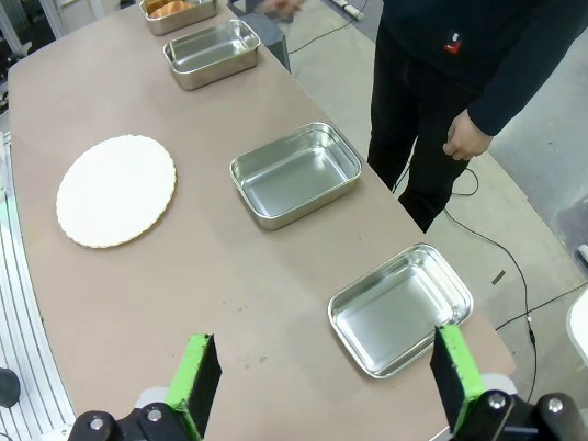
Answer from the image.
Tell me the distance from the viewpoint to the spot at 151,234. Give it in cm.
60.6

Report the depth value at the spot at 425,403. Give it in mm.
487

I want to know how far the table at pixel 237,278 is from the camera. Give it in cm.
57.4

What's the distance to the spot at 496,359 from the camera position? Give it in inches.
20.0

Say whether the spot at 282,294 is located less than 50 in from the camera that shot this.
Yes

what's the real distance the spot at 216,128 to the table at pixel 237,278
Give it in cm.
29.3

